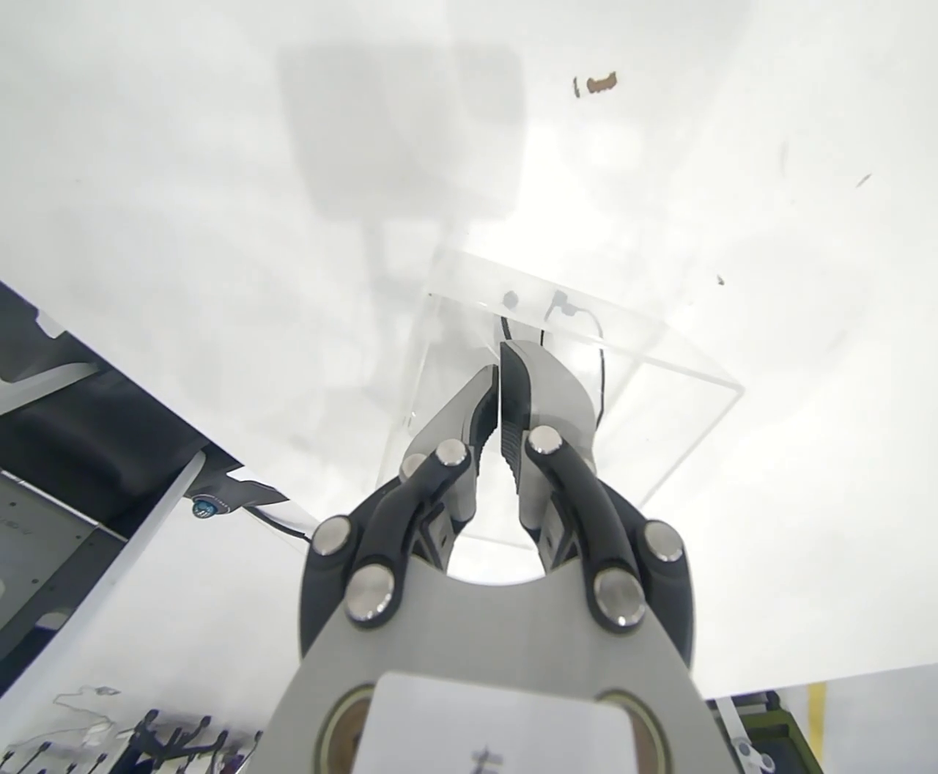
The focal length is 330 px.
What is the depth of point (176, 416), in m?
0.475
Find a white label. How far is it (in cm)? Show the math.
Pixel: (425, 724)
Edge pixels: (366, 723), (630, 723)
Apparent size = 630 − 366 = 264 px
Physical size ≈ 3.6 cm
Depth = focal length × physical size ÷ apparent size = 330 × 3.6 ÷ 264 = 4.5 cm
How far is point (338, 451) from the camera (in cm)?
16.7
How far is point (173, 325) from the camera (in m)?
0.132
